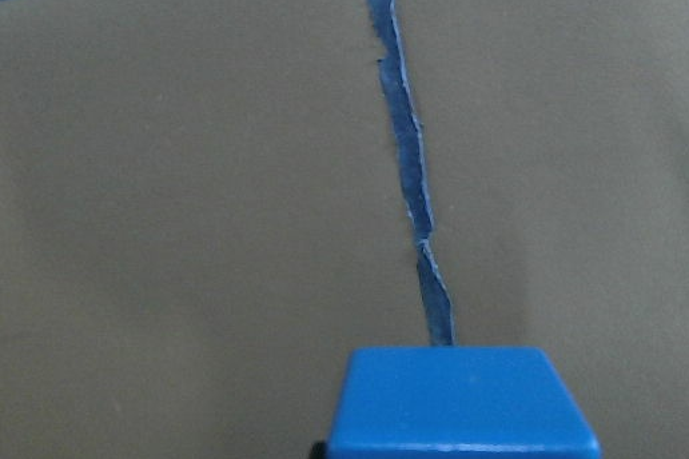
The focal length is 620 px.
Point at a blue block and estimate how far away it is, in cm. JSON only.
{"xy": [443, 404], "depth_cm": 12.1}
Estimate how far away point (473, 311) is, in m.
0.19
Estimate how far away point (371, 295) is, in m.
0.19
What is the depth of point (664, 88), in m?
0.18
